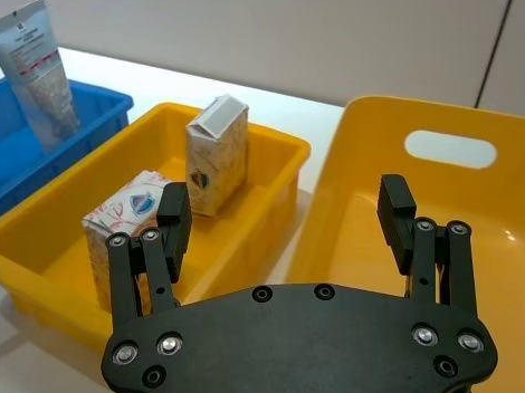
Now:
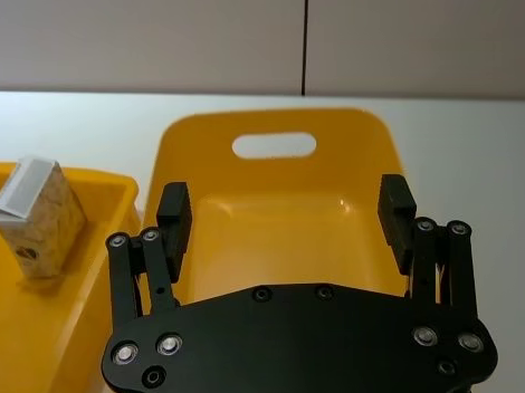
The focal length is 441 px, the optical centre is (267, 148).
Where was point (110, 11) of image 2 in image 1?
[306, 12]
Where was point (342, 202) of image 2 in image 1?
[507, 230]
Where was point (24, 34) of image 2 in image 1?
[224, 22]
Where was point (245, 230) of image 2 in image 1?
hidden
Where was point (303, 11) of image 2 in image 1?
[495, 38]
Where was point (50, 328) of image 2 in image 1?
[197, 259]
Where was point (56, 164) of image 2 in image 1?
[246, 108]
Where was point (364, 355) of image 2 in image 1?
on the gripper
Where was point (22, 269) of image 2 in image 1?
hidden
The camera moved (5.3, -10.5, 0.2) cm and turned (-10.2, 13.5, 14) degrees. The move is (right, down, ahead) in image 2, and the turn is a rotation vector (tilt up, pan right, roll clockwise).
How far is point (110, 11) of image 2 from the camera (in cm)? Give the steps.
Same point in image 1: (306, 12)
Lens distortion: small
Corrected for the turn = (306, 12) rotated by (10.2, -13.5, -14) degrees = (153, -75)
Shift in y = -75 - 11 = -86 px
Pixels from centre = -75 - 148 = -223 px
Depth = (focal length · move down - pixels from centre · move ahead) / shift = (441 · (-10.5) - (-223) · 0.2) / (-86) = (-4630.5 - (-44.6)) / (-86) = -4585.9 / (-86) = 53.3 cm
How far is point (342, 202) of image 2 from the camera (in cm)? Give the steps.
Same point in image 1: (507, 230)
Lens distortion: small
Corrected for the turn = (507, 230) rotated by (10.2, -13.5, -14) degrees = (387, 105)
Shift in y = 105 - 202 = -97 px
Pixels from centre = 105 - 148 = -43 px
Depth = (focal length · move down - pixels from centre · move ahead) / shift = (441 · (-10.5) - (-43) · 0.2) / (-97) = (-4630.5 - (-8.6)) / (-97) = -4621.9 / (-97) = 47.6 cm
